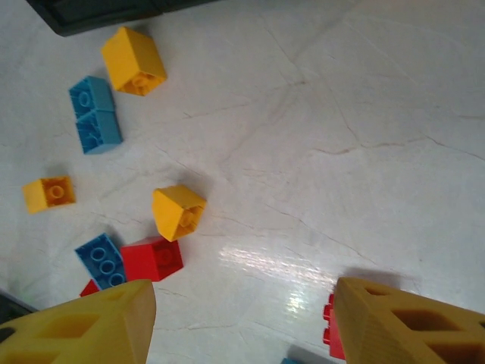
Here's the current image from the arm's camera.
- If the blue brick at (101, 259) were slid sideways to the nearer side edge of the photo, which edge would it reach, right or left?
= left
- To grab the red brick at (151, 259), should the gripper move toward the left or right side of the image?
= left
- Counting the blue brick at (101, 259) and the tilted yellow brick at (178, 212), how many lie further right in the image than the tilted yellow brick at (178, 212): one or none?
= none
